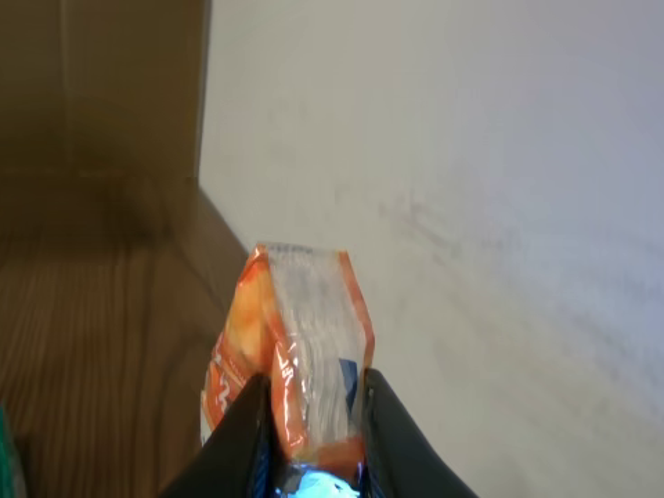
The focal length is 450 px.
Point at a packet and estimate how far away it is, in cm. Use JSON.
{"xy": [295, 338], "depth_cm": 8.6}
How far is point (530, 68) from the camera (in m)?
0.206
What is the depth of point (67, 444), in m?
0.265
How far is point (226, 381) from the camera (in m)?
0.110
